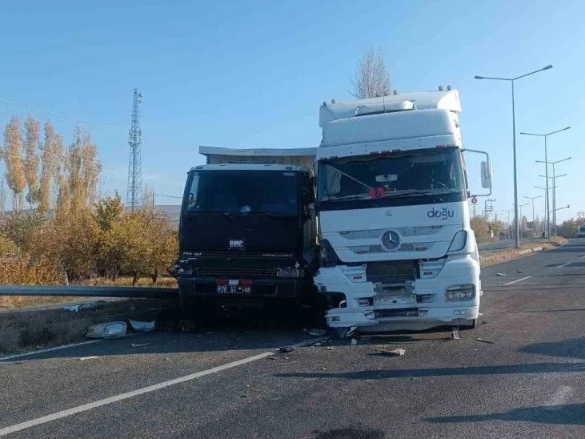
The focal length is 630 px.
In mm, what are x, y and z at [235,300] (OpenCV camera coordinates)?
(-865, 1226, 9609)

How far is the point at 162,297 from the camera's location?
1164 cm

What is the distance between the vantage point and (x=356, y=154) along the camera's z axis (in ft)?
29.7

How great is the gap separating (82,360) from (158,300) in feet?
15.2

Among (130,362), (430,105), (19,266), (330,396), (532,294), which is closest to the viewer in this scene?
(330,396)

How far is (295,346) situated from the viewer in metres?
8.71

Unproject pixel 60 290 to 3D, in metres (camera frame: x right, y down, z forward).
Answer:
(-4.10, 1.25, 11.13)

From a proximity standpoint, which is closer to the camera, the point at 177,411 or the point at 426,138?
the point at 177,411

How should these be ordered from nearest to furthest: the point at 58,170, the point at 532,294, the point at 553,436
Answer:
the point at 553,436, the point at 532,294, the point at 58,170

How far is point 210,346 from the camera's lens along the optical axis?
8.91 metres

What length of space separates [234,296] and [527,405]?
4.94 m

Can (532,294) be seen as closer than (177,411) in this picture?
No

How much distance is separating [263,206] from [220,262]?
1.10 metres

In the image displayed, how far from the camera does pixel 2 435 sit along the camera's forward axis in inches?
197

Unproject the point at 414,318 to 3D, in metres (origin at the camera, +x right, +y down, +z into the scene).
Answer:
(1.63, 1.33, 8.48)

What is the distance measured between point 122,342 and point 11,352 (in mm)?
1547

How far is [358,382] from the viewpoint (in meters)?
6.55

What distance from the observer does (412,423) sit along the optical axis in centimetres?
519

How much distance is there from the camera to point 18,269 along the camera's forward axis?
80.0 feet

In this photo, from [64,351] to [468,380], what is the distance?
212 inches

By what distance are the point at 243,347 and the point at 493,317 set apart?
16.8 ft

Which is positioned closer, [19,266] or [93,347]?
[93,347]

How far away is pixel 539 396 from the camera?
5.94 metres
